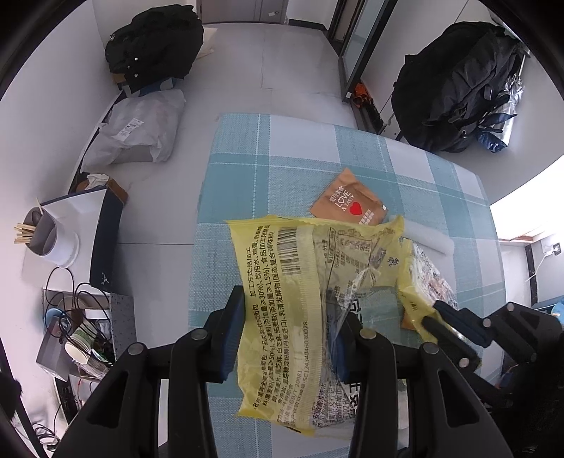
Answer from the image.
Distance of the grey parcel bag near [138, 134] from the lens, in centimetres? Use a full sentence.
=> The grey parcel bag near [138, 134] has a depth from the camera of 53.0 centimetres.
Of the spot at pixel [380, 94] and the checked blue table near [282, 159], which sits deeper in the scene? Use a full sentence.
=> Of the two, the spot at pixel [380, 94] and the checked blue table near [282, 159], the farther is the spot at pixel [380, 94].
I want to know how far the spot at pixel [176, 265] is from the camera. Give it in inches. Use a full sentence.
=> Relative to the camera, the spot at pixel [176, 265] sits at a depth of 22.2 inches.
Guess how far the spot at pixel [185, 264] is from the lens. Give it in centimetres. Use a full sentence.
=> From the viewpoint of this photo, the spot at pixel [185, 264] is 56.9 centimetres away.
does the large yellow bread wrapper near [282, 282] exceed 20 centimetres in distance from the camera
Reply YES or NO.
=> NO
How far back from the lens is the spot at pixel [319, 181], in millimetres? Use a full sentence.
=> Relative to the camera, the spot at pixel [319, 181] sits at a depth of 202 millimetres.
